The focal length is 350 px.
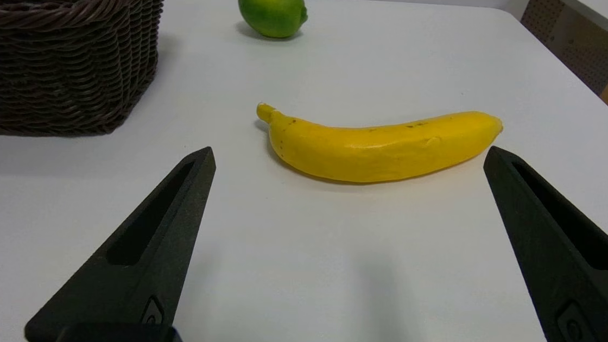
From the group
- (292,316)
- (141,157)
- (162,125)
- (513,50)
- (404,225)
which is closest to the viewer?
(292,316)

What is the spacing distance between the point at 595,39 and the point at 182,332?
3.422 feet

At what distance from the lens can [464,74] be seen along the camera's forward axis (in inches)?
15.92

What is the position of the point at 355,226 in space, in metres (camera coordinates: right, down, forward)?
(0.033, 0.036, 0.228)

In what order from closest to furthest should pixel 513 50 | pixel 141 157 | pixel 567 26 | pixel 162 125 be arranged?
pixel 141 157 → pixel 162 125 → pixel 513 50 → pixel 567 26

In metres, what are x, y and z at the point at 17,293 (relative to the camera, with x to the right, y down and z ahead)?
(-0.150, 0.064, 0.189)

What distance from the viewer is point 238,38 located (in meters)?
0.458

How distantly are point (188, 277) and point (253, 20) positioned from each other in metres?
0.336

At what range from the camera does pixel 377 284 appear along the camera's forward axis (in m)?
0.196

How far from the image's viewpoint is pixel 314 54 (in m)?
0.430

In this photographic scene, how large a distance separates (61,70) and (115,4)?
0.058 m

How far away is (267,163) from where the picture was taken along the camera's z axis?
0.899 feet

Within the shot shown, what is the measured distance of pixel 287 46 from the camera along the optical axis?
0.443 meters

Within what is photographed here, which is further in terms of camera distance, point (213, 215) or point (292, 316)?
point (213, 215)

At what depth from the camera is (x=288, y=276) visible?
199 mm

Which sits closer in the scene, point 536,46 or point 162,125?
point 162,125

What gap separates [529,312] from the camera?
18.4 centimetres

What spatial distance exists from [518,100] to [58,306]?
414 mm

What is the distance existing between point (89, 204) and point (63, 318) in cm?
19.8

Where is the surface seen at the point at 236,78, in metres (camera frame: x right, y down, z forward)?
(-0.070, -0.096, 0.375)

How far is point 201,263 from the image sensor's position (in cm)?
20.4

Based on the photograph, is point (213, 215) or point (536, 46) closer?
point (213, 215)

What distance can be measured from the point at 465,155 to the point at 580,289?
20.9 cm
